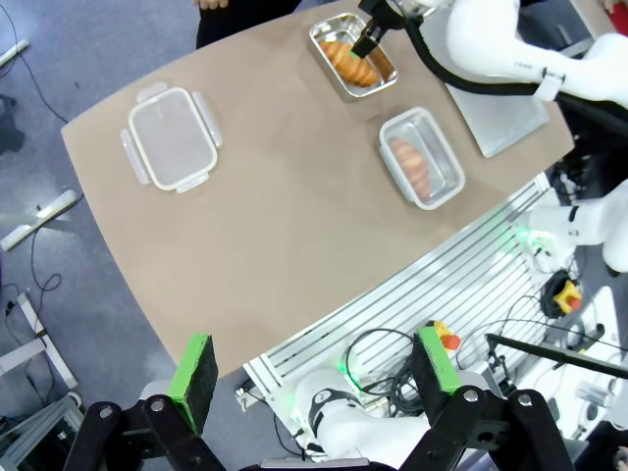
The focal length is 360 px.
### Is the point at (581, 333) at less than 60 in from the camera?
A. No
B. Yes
B

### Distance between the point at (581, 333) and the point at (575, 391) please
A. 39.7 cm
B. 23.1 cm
B

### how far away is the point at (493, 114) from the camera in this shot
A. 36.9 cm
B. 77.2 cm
B

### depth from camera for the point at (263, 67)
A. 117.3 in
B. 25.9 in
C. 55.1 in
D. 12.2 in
B

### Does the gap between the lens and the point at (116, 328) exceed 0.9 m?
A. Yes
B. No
A

